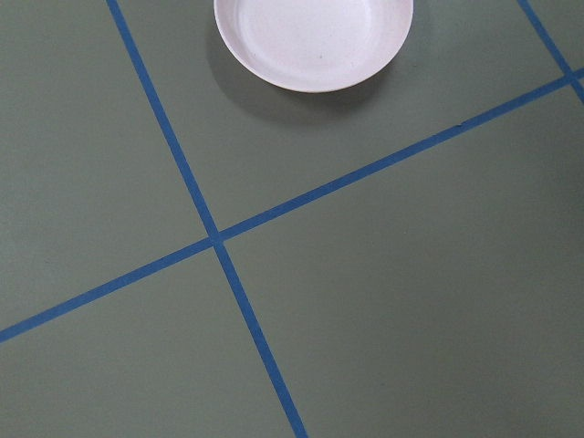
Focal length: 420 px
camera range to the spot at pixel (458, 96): 43.7 centimeters
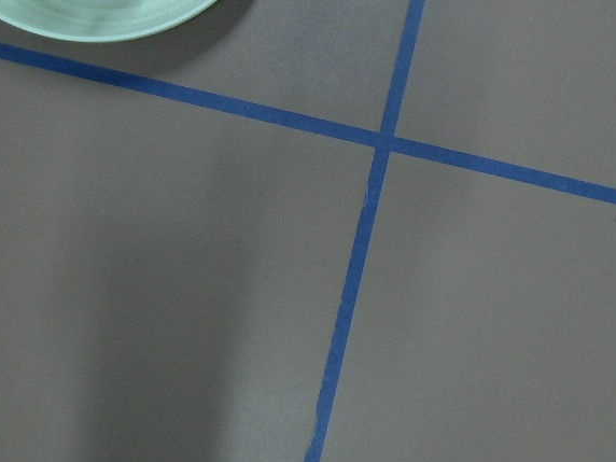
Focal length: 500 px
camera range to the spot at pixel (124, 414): 32.0 centimeters
